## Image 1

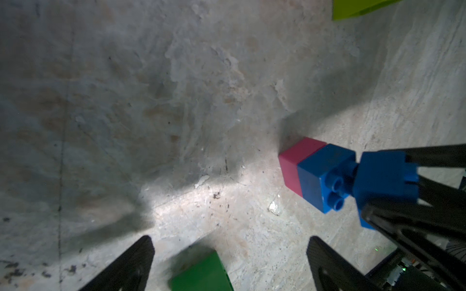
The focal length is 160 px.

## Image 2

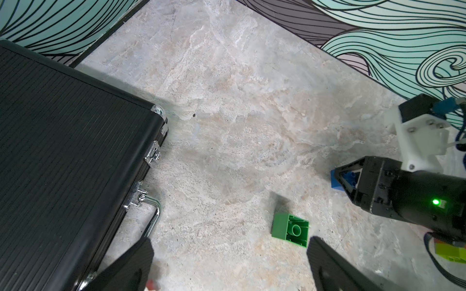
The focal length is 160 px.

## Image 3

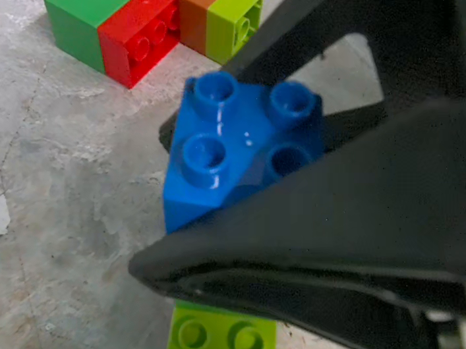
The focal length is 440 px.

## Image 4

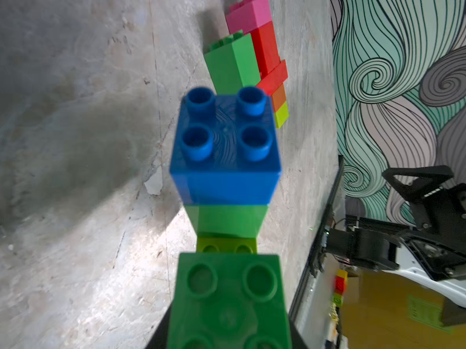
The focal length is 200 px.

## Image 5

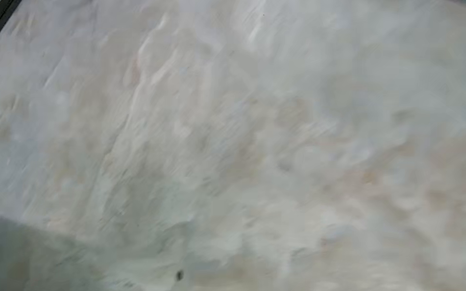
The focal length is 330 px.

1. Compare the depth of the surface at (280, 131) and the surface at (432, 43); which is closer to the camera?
the surface at (280, 131)
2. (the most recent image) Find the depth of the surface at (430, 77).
33.9 cm
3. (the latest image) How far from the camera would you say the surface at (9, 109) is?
23.2 cm
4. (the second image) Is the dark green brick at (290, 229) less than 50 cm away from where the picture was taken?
yep
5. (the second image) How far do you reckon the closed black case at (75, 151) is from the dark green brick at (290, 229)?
26.8 cm
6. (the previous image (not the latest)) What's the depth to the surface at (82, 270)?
11.2 cm
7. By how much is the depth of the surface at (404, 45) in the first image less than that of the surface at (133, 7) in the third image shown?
9.2 cm
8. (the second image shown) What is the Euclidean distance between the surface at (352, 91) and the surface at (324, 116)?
12.1 cm
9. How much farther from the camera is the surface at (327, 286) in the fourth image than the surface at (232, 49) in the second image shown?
28.5 cm
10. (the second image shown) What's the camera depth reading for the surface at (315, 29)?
42.6 cm
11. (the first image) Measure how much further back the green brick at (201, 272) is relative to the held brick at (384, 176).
2.5 cm
